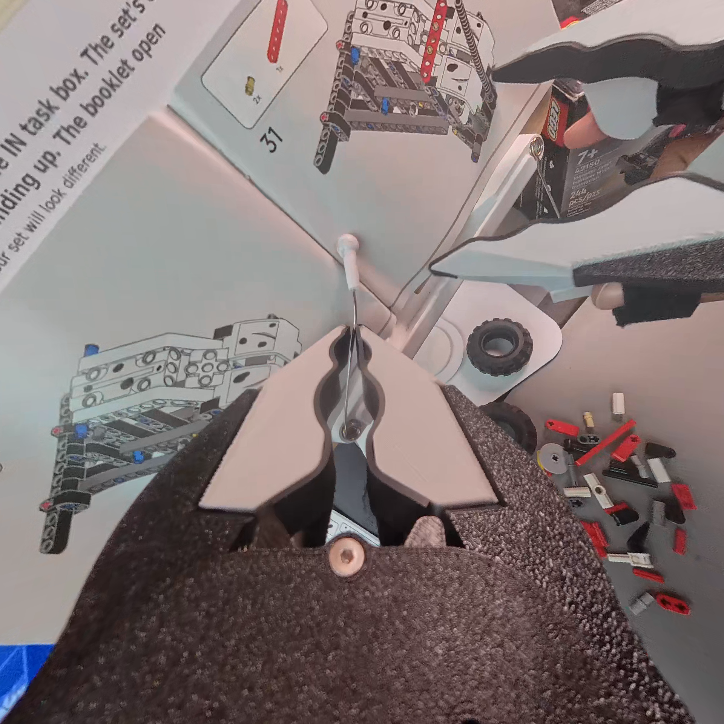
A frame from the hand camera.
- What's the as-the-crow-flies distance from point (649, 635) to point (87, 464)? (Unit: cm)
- around 33.1 centimeters
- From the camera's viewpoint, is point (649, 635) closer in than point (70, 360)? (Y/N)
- N
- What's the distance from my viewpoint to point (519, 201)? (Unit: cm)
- around 33.8 centimeters
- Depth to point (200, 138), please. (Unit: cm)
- around 10.9 centimeters
